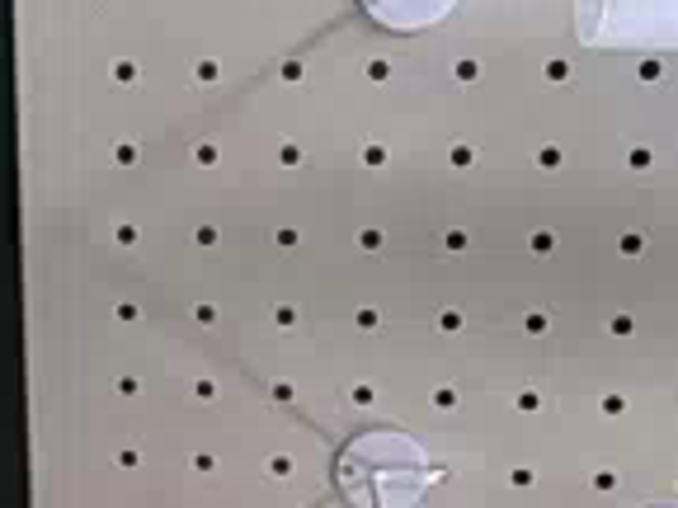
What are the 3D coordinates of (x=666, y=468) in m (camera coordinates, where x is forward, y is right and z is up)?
(0.392, 0.112, -0.077)

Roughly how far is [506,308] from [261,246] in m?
0.088

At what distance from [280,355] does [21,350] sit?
103mm

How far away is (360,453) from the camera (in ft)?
1.253

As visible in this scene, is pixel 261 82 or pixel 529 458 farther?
pixel 529 458

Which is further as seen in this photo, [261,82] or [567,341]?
[567,341]

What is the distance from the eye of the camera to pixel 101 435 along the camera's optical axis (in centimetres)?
37.8

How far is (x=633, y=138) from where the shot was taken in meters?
0.368

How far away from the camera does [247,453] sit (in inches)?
15.07

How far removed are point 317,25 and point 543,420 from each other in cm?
16.1

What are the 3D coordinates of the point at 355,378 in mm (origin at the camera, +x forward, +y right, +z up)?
(379, 4, -46)

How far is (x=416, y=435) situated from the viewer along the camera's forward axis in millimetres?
385

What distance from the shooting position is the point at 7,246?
379 mm

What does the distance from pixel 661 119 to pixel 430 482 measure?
0.147 metres

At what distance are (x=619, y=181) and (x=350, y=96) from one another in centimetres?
9.4

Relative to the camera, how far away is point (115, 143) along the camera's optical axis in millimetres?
358

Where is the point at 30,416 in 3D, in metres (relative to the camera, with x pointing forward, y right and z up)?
(0.375, -0.117, -0.062)

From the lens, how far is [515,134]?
1.199ft

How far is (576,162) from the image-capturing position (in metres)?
0.369

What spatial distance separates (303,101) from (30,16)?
0.327 feet
